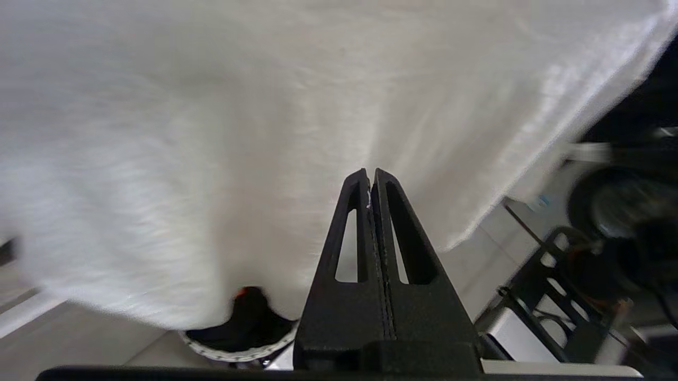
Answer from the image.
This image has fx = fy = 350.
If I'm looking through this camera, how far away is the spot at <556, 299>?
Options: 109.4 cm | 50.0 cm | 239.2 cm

50.0 cm

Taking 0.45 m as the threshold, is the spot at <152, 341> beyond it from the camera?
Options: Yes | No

Yes

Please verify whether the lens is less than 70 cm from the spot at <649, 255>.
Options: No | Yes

Yes

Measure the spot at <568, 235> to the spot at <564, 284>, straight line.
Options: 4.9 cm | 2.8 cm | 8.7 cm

8.7 cm

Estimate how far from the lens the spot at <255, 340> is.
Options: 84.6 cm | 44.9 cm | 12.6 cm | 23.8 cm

84.6 cm

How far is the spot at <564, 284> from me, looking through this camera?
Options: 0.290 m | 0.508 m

0.508 m

